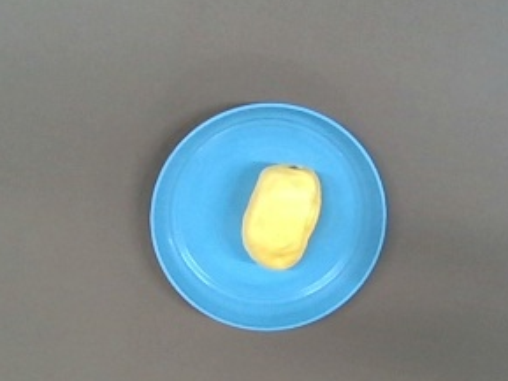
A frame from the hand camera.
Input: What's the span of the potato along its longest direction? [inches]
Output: Estimated 3.4 inches.
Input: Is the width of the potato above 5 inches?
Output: nope
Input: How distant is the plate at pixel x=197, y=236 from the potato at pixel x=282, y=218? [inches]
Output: I get 3.3 inches.
